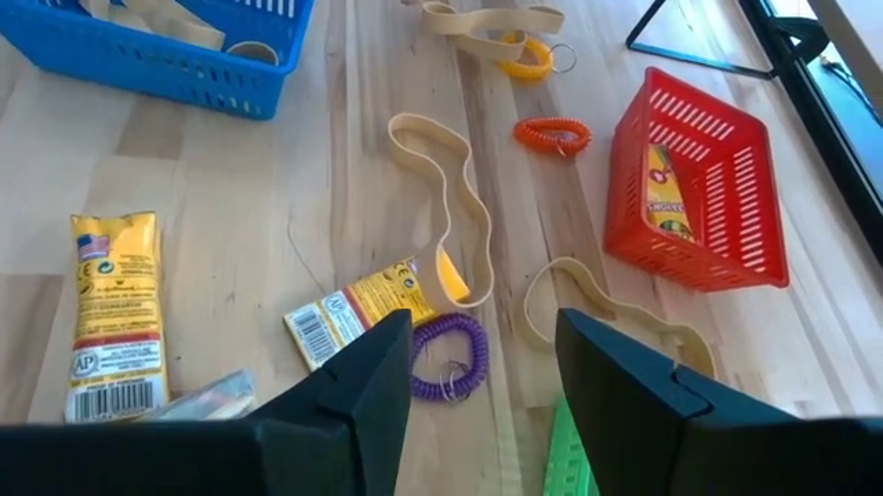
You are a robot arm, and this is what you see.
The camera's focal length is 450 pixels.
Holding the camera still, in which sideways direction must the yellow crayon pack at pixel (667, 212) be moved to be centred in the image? Left.
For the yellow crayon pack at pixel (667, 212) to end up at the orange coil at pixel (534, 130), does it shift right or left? Left.
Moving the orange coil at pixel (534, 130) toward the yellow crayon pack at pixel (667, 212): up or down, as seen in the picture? Down.
